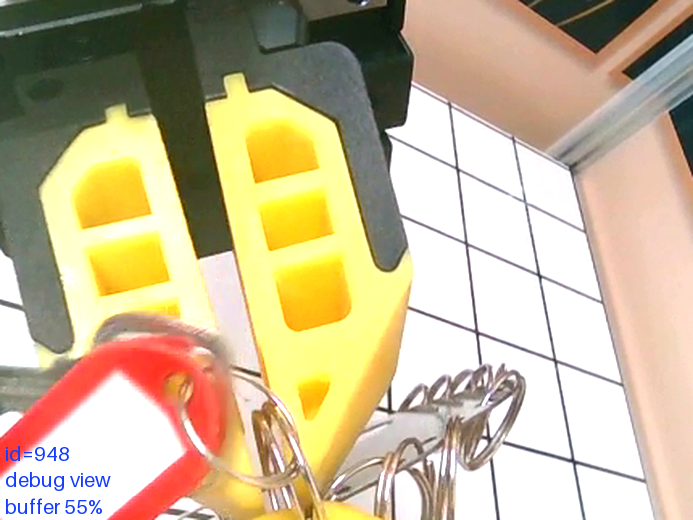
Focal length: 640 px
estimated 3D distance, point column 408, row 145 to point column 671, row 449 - 40.2 centimeters
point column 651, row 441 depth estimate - 65.0 centimeters
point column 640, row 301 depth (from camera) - 73.9 centimeters
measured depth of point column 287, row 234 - 10.1 centimeters
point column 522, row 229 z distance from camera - 71.1 centimeters
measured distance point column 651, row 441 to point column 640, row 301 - 16.4 centimeters
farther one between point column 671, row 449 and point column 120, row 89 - point column 671, row 449
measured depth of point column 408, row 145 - 66.8 centimeters
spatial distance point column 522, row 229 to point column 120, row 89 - 64.9 centimeters
